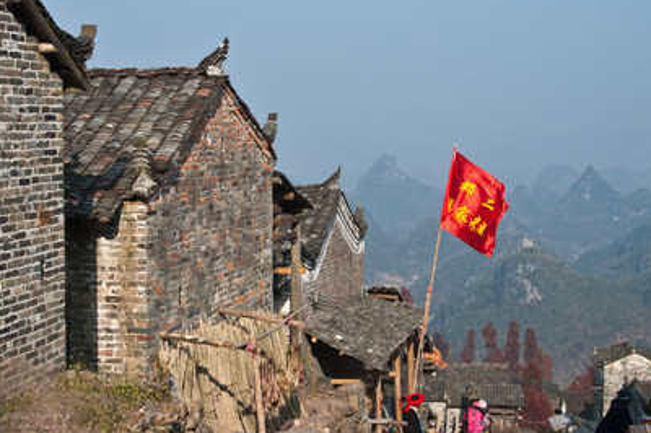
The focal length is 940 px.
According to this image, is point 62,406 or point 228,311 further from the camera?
point 228,311

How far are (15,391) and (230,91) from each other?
6.09 m

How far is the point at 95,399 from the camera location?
1062 centimetres

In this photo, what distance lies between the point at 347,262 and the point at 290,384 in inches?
460

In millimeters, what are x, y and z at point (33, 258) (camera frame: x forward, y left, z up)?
(10530, 3298, -468)

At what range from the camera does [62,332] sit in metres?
11.2

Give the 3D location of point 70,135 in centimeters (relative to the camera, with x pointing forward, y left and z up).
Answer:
(1348, 370, 117)

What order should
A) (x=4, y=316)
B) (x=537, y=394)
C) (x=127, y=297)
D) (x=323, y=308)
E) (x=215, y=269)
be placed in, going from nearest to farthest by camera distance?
(x=4, y=316) → (x=127, y=297) → (x=215, y=269) → (x=323, y=308) → (x=537, y=394)

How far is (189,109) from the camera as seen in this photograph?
13.6m

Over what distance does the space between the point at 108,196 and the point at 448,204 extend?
7829 millimetres

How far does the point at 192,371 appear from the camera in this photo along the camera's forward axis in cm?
1231

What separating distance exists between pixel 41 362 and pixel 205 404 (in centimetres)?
247

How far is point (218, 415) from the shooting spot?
1243 centimetres

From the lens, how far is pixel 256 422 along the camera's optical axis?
12969 millimetres

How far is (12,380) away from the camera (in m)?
10.2

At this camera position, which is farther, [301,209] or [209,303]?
[301,209]

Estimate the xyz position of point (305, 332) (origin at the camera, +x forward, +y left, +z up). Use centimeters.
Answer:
(1956, 43, -240)

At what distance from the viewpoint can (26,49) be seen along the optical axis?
1040 centimetres

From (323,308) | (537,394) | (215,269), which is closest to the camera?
(215,269)

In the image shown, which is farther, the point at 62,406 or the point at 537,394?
the point at 537,394

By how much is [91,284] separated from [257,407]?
269 cm

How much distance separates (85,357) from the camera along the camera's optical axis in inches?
484

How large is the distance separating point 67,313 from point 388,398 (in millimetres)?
13877
